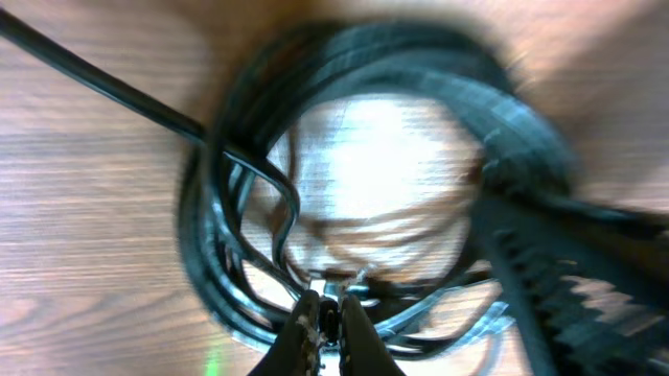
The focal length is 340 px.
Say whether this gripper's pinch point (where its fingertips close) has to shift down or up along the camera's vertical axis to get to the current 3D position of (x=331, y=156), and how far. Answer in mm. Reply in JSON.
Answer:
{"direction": "up", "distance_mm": 45}

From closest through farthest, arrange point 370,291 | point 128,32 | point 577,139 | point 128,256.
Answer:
point 128,32
point 577,139
point 128,256
point 370,291

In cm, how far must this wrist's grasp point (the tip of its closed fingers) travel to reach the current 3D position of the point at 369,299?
8.3

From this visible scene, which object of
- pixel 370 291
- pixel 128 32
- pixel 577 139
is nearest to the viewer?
pixel 128 32

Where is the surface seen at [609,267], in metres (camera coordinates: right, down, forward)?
(0.070, 0.020, 0.086)

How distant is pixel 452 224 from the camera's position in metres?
0.143

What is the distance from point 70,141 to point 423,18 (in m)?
0.110

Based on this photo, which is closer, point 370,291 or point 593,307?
point 593,307

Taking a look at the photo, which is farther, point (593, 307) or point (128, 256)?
point (128, 256)

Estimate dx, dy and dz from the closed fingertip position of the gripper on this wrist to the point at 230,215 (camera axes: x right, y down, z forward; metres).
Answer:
(-0.031, -0.026, 0.007)

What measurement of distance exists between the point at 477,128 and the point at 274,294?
118 millimetres

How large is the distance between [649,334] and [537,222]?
0.117 ft

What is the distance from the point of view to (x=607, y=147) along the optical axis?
0.119 meters

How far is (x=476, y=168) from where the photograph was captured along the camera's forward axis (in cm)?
12.2

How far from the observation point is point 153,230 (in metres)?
0.134

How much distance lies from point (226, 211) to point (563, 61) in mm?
107

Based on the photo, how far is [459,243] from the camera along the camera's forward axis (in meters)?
0.152

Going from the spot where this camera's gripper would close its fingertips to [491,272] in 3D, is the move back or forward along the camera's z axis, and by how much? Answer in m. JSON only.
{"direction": "forward", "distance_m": 0.024}

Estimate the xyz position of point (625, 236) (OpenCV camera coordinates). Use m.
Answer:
(0.077, 0.013, 0.089)

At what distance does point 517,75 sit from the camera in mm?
99

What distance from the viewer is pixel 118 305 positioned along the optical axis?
17.0 cm

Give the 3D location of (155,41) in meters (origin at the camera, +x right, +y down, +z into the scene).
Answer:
(-0.046, -0.038, 0.086)

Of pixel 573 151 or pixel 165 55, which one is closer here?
pixel 165 55

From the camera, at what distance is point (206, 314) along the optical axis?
182 millimetres

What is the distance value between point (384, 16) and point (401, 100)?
0.025 meters

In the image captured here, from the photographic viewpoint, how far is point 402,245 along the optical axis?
151 millimetres

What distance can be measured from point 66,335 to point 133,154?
0.496 ft
